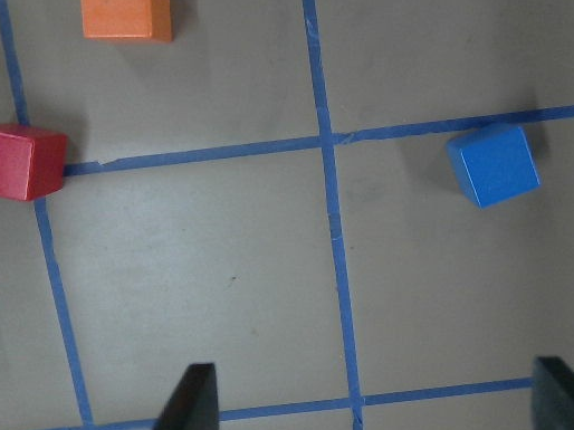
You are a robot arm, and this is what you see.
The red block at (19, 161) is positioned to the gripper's left.
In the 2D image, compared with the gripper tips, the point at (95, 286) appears higher.
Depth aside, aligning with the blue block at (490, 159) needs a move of 10.4 cm right and 5.1 cm up.
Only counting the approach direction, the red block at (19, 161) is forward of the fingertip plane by 22.7 cm.
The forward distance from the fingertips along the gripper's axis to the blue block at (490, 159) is 23.0 cm.
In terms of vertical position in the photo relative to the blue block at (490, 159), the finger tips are further down.
